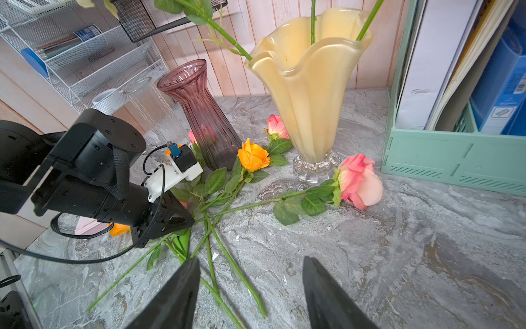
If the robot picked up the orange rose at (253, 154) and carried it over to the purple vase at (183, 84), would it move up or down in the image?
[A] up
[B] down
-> A
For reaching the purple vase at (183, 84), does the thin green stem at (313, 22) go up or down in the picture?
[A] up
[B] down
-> B
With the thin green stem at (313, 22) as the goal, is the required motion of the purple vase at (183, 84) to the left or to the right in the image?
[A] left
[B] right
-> B
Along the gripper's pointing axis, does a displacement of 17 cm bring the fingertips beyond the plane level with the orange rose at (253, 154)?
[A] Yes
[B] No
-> B
